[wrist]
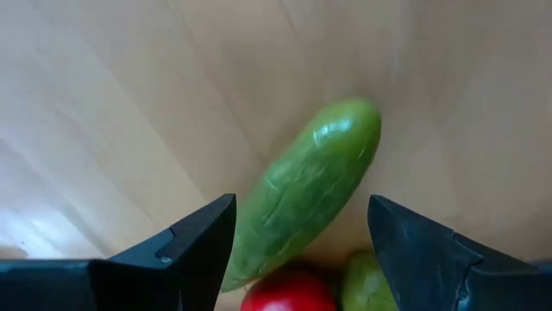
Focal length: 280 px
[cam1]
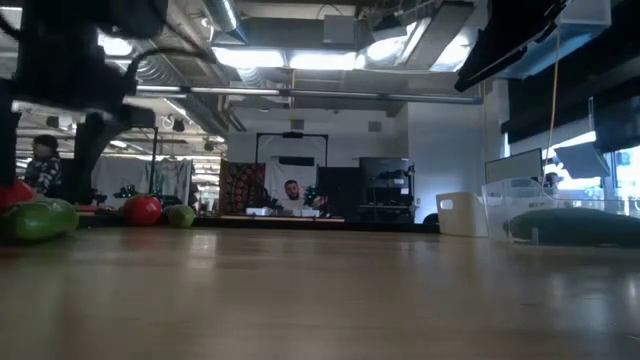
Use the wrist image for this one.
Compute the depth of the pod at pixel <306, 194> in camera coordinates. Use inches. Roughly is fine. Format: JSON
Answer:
{"result_in": 5}
